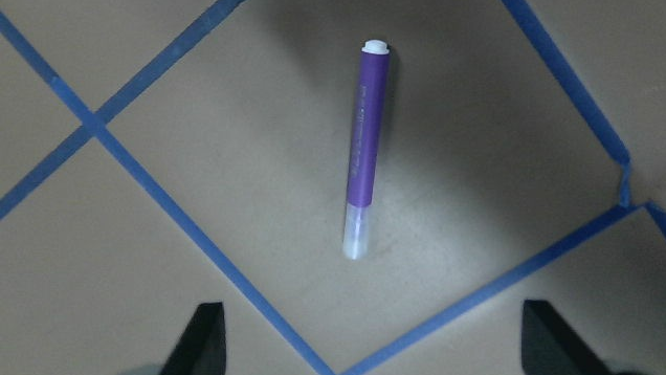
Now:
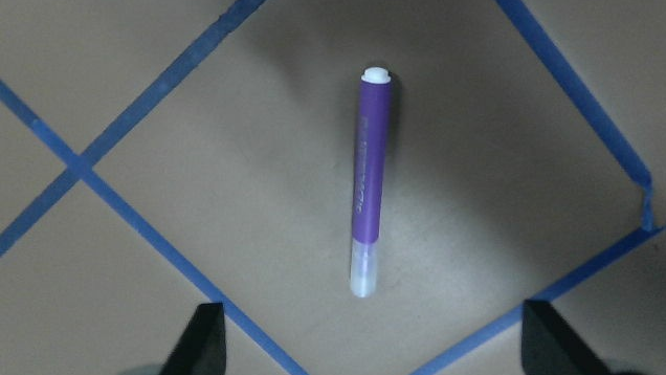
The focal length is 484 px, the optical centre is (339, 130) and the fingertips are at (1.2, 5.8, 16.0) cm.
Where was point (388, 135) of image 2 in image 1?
[385, 106]
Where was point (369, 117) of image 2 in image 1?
[367, 86]
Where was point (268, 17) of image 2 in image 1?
out of view
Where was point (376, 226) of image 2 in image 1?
[370, 192]
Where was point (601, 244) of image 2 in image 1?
[581, 219]
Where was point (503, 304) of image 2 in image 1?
[486, 274]
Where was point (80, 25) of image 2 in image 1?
out of view
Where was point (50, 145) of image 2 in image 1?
[67, 101]
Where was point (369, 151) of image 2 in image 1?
[366, 118]
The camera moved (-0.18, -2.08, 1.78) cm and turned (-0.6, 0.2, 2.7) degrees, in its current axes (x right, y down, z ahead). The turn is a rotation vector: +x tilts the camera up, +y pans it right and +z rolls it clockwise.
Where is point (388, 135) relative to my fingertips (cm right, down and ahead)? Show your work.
Match in image 1: (385, 106)
Lens distortion: small
Without the rotation = (385, 106) rotated by (0.6, -0.2, -2.7) degrees = (382, 99)
Shift in y = 99 - 135 = -36 px
Pixels from centre = 99 - 130 = -31 px
Depth = (focal length * move down - pixels from centre * move ahead) / shift = (484 * (-2.08) - (-31) * 1.78) / (-36) = (-1006.72 - (-55.18)) / (-36) = -951.54 / (-36) = 26.4 cm
Right of the camera = (x - centre x) * depth / focal length = (388 - 339) * 26.4 / 484 = 2.7 cm
Down from the camera = (y - centre y) * depth / focal length = (135 - 130) * 26.4 / 484 = 0.3 cm
Offset = (right, down, depth) - fingertips = (2.7, 0.3, 26.4) - (1.2, 5.8, 16.0) = (1.5, -5.5, 10.4) cm
Is that point where the fingertips would close? no
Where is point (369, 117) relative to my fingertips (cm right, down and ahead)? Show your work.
Match in image 1: (367, 86)
Lens distortion: small
Without the rotation = (367, 86) rotated by (0.6, -0.2, -2.7) degrees = (363, 80)
Shift in y = 80 - 117 = -37 px
Pixels from centre = 80 - 130 = -50 px
Depth = (focal length * move down - pixels from centre * move ahead) / shift = (484 * (-2.08) - (-50) * 1.78) / (-37) = (-1006.72 - (-89)) / (-37) = -917.72 / (-37) = 24.8 cm
Right of the camera = (x - centre x) * depth / focal length = (369 - 339) * 24.8 / 484 = 1.5 cm
Down from the camera = (y - centre y) * depth / focal length = (117 - 130) * 24.8 / 484 = -0.7 cm
Offset = (right, down, depth) - fingertips = (1.5, -0.7, 24.8) - (1.2, 5.8, 16.0) = (0.3, -6.5, 8.8) cm
Is that point where the fingertips would close? no
